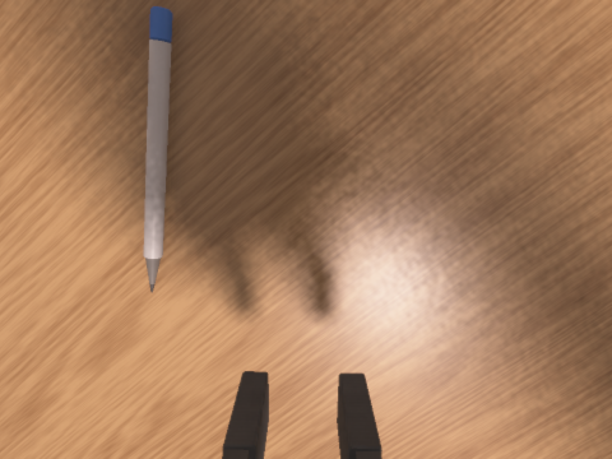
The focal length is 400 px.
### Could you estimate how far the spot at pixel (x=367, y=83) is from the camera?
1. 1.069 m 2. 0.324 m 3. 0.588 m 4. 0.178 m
4

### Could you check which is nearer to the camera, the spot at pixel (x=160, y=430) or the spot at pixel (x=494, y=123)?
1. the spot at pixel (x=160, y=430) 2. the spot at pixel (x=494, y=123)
2

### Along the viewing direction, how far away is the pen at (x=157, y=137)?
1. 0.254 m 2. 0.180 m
2

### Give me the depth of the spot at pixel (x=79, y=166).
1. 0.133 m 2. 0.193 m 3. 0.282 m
2

